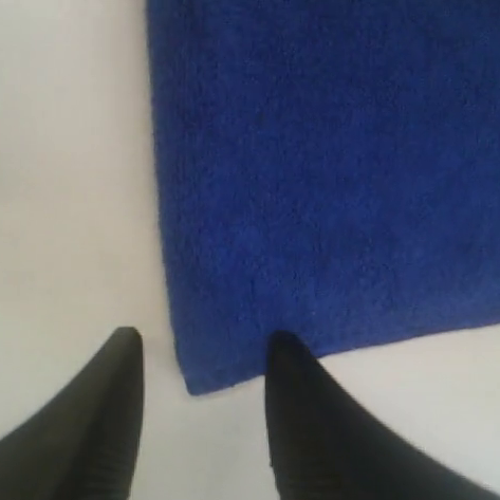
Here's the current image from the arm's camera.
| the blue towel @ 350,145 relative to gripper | 43 mm to the right, 43 mm up, 48 mm forward |
